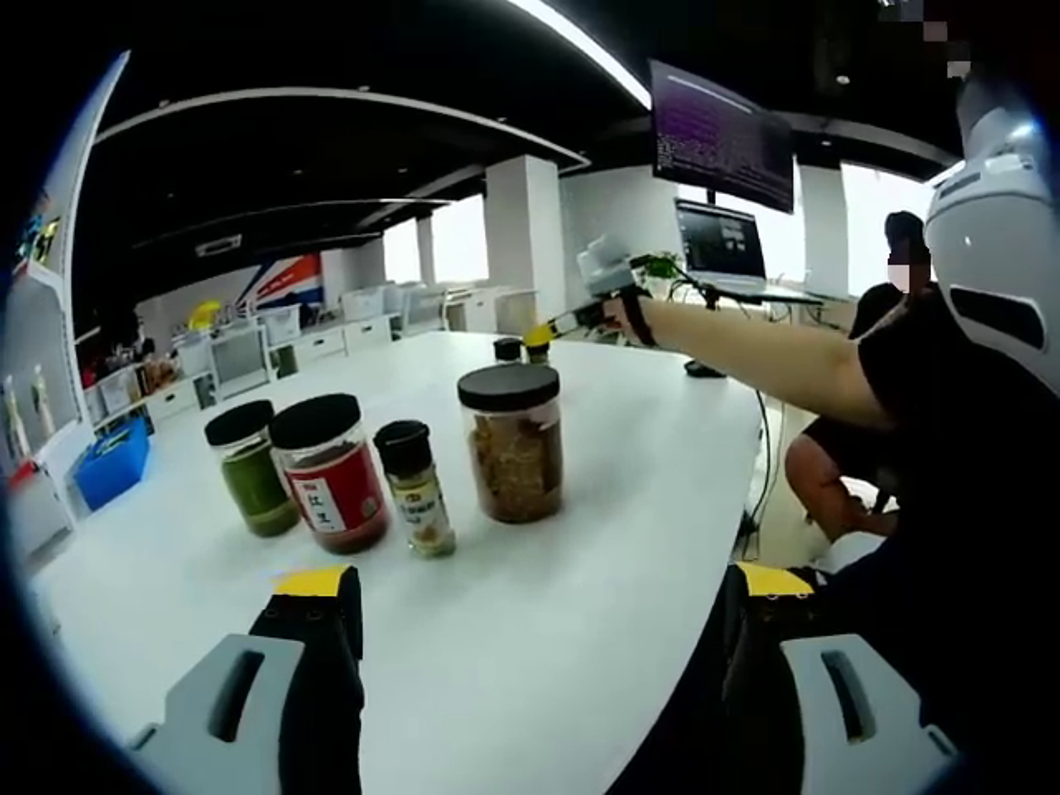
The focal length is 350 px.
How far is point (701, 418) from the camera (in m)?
0.47
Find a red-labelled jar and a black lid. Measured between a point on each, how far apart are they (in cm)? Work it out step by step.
Red-labelled jar: pixel (318, 434), depth ≈ 22.0 cm
Black lid: pixel (502, 388), depth ≈ 26.4 cm
Gap across the image ≈ 13.9 cm
Depth gap = 26.4 - 22.0 = 4.4 cm
Total distance = √(gap across the image² + depth gap²) = √(13.9² + 4.4²) = 14.6 cm
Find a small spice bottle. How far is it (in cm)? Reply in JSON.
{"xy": [403, 443], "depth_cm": 22.0}
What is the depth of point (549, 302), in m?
4.43
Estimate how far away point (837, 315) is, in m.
3.08
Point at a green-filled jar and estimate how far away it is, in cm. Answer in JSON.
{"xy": [259, 472], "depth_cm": 24.6}
